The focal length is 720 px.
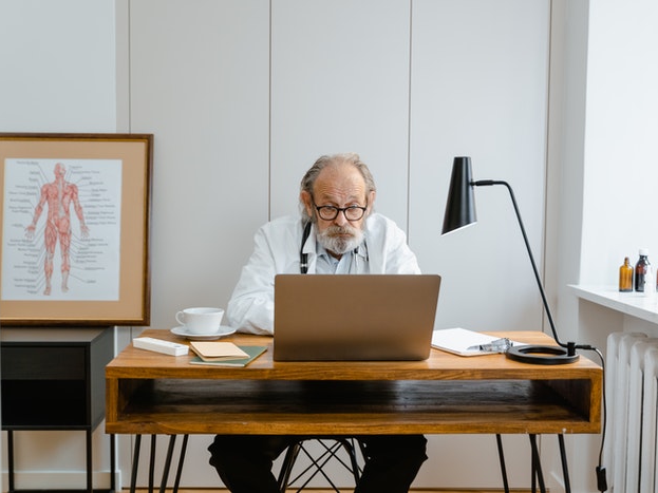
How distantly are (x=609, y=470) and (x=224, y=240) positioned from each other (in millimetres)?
1865

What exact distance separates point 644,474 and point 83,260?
239 centimetres

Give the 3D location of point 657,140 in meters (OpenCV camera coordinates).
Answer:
(1.38, -0.44, 3.00)

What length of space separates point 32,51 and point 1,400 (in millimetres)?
1495

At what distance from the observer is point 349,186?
264cm

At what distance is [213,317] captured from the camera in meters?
2.16

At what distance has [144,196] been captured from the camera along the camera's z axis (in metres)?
3.16

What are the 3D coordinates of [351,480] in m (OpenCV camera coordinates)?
(0.10, 1.07, 3.27)

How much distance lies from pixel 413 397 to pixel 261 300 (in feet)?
2.27

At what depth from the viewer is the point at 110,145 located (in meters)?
3.16

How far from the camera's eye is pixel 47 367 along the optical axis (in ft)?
9.18

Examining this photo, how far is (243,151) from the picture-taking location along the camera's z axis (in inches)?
125

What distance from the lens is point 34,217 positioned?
3.15m

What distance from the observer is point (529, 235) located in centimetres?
326

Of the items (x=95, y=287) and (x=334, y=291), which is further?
(x=95, y=287)

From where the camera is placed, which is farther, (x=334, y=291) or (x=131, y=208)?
(x=131, y=208)

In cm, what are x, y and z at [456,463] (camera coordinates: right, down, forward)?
(59, 100, 330)

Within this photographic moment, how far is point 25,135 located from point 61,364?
3.41 feet

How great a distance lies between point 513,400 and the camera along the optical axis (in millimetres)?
1996

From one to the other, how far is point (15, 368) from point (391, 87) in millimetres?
1945
